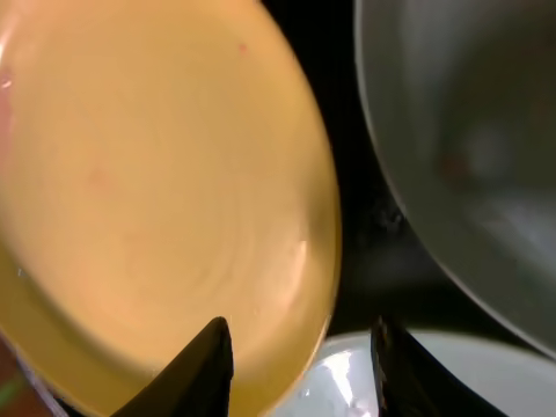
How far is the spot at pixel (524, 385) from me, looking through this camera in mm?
Roughly 120 mm
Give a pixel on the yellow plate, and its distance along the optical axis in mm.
(132, 198), 154 mm
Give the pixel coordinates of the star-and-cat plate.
Not in the image
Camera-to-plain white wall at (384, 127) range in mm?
Can't see any plain white wall
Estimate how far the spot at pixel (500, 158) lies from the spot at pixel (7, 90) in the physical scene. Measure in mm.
Roughly 192 mm
